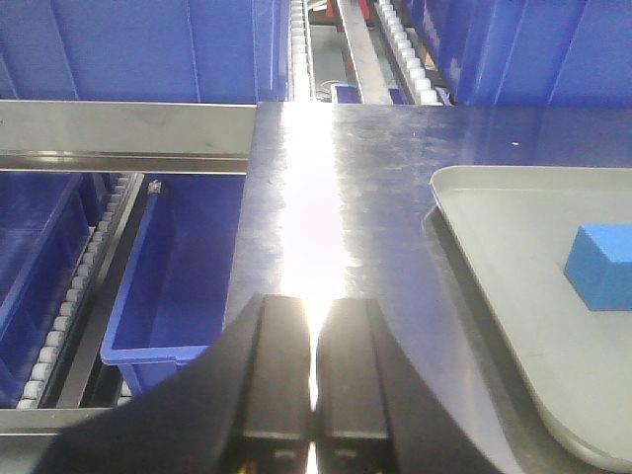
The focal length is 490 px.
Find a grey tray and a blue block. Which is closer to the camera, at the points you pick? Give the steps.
Grey tray: at (514, 217), depth ≈ 35.3 cm
Blue block: at (597, 269), depth ≈ 26.3 cm
Comparison: 26.3 < 35.3
Closer to the camera: blue block
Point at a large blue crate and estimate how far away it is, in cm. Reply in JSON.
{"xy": [501, 51], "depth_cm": 53.2}
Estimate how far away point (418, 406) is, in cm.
8.0
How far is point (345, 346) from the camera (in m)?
0.095
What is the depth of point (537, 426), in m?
0.216
